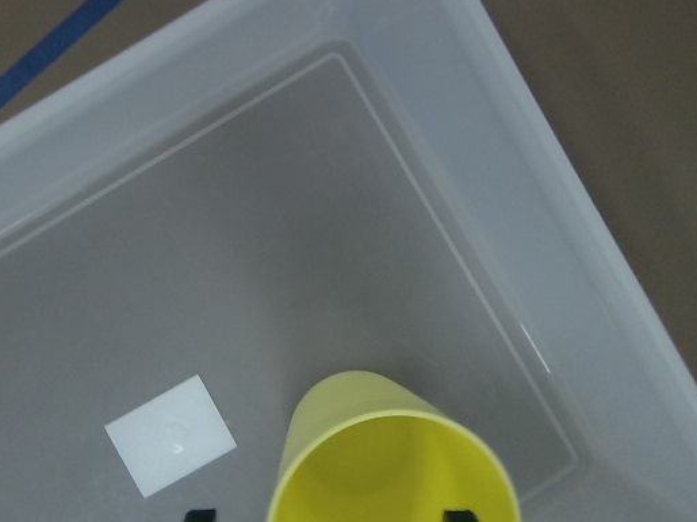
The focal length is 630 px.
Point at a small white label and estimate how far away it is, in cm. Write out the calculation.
Position in the image: (173, 434)
Edge pixels: (124, 462), (217, 410)
Apparent size = sqrt((217 - 124)^2 + (462 - 410)^2) = 107 px
Real size: about 4.5 cm
Distance from the camera = focal length * real size / apparent size = 630 * 4.5 / 107 = 26.5 cm
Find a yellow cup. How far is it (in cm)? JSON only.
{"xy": [372, 453], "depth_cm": 26.8}
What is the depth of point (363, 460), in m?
0.27
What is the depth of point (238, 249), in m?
0.27
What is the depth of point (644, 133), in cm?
27.9
